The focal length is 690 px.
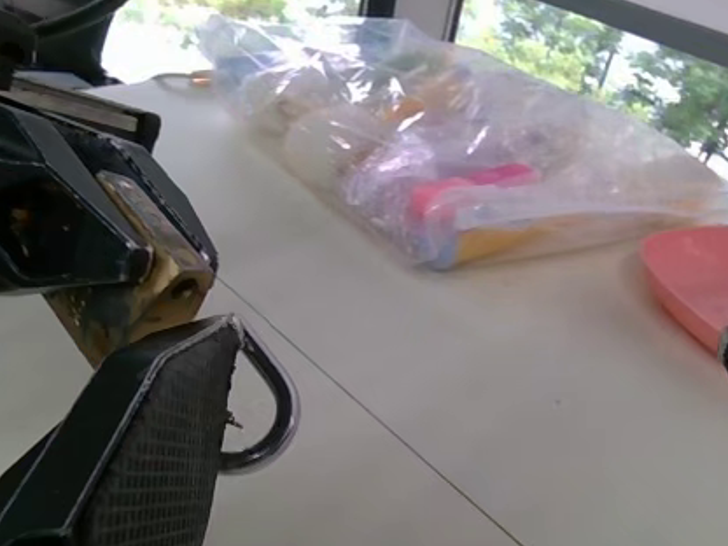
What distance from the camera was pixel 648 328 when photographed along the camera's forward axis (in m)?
0.445

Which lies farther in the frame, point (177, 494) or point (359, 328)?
point (359, 328)

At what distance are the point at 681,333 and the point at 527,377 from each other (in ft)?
0.421

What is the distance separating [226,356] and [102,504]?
0.104 ft

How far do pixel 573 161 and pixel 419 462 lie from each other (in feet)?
0.987

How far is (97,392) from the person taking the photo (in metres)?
0.070

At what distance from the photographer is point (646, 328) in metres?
0.445

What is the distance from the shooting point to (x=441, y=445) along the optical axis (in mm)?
334

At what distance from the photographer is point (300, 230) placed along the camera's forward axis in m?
0.496

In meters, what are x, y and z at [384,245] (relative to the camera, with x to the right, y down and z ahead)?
(0.014, -0.019, 0.488)

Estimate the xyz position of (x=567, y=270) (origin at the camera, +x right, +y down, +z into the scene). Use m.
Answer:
(0.147, -0.002, 0.496)

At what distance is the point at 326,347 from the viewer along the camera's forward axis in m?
0.391

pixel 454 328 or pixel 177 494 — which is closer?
pixel 177 494

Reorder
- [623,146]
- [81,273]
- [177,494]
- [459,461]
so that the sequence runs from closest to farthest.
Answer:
1. [177,494]
2. [81,273]
3. [459,461]
4. [623,146]

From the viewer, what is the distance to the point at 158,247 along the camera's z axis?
98 millimetres

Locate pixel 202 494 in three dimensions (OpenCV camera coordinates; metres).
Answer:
(-0.019, 0.026, 0.081)

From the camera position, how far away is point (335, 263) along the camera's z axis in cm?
46.5

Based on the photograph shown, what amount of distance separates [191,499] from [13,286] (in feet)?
0.144

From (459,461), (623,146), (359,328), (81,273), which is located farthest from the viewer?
(623,146)

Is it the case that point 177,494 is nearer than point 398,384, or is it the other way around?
point 177,494

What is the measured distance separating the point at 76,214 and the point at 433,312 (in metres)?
0.350

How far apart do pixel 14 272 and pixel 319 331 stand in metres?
0.307

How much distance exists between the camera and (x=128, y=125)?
160mm
